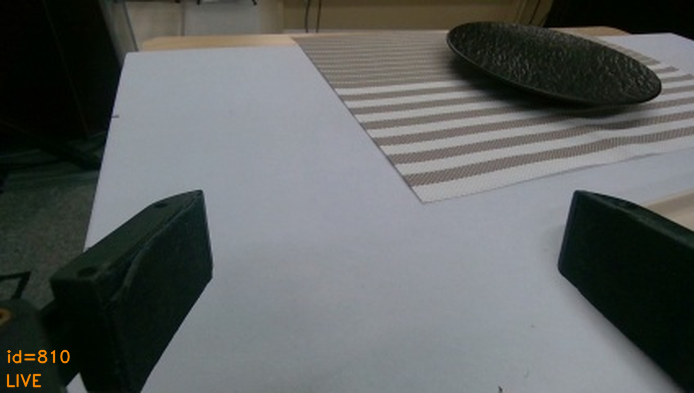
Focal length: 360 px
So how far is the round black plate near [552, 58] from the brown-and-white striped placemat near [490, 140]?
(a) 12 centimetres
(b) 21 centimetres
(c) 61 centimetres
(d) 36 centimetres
b

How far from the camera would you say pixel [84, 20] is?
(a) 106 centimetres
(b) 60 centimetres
a

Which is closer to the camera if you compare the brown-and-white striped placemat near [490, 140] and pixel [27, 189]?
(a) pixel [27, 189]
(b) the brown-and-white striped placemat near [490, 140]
b

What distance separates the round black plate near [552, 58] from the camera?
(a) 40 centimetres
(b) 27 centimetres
a

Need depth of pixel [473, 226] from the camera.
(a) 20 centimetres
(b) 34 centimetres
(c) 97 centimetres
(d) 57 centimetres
a

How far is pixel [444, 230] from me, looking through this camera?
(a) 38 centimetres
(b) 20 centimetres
b

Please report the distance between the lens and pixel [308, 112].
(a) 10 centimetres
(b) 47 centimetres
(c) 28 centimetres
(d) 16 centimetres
c

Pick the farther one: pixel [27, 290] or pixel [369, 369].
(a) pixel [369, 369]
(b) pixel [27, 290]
b

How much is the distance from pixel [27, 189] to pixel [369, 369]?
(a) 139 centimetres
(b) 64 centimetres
a

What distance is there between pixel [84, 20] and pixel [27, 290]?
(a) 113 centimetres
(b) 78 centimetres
b

